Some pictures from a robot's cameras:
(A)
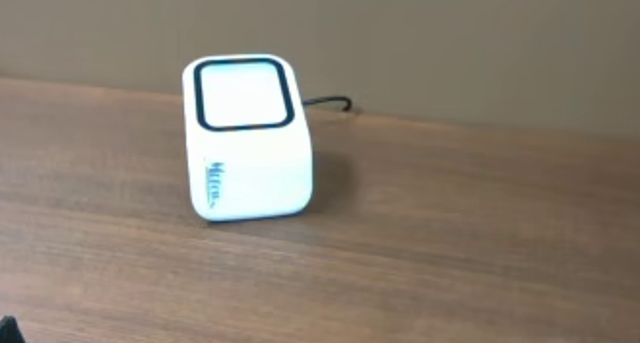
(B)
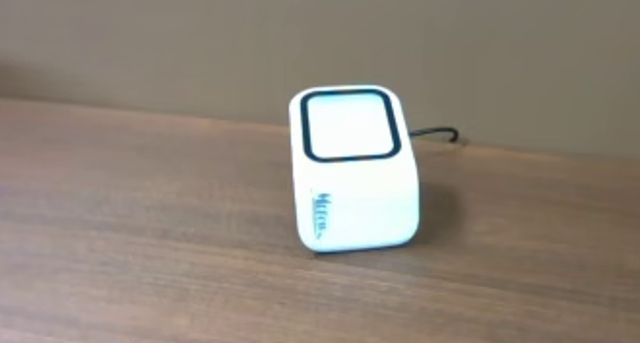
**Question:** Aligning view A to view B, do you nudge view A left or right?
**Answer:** right

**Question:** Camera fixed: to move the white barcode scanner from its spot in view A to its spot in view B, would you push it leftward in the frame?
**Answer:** no

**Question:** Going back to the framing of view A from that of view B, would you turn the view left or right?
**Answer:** right

